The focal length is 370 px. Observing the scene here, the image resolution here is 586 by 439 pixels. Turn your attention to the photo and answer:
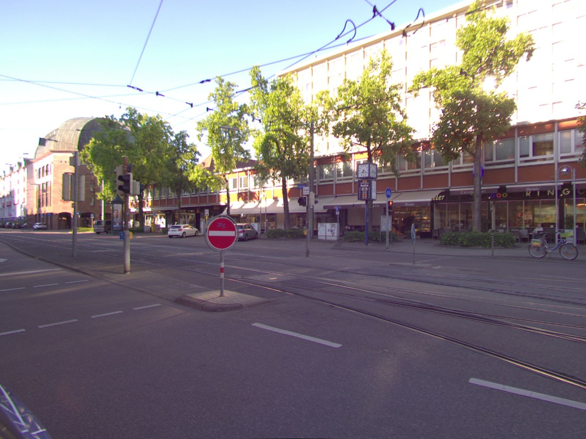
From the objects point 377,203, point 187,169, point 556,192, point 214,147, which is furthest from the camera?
point 187,169

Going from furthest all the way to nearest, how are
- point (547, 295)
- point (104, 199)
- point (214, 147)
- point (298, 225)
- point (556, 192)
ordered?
point (104, 199), point (298, 225), point (214, 147), point (556, 192), point (547, 295)

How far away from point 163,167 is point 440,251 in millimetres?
45141

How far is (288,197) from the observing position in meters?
40.1

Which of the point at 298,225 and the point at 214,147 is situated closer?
the point at 214,147

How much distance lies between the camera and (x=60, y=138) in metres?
77.9

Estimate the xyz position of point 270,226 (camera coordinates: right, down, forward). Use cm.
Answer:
(-286, 82, 4639)

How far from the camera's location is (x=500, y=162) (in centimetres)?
2544

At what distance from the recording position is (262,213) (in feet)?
137

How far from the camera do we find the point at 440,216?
103 ft

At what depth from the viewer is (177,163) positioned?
47.0 metres

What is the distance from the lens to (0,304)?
7.27 m

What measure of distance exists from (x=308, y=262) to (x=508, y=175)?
18.5 m

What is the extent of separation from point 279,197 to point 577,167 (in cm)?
2683

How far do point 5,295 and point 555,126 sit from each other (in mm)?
28452

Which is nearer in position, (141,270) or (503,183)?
(141,270)

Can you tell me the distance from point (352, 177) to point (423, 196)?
10.5 meters

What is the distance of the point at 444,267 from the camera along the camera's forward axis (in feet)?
42.2

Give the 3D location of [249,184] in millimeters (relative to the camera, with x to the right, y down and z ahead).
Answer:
(-5341, -4241, 45242)

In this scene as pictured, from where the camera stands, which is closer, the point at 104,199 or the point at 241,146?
the point at 241,146

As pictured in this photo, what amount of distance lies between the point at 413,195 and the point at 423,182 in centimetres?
131

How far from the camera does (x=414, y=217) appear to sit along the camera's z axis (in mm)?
31236

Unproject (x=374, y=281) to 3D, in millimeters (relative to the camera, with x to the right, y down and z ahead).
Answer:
(2107, 1556, 9440)
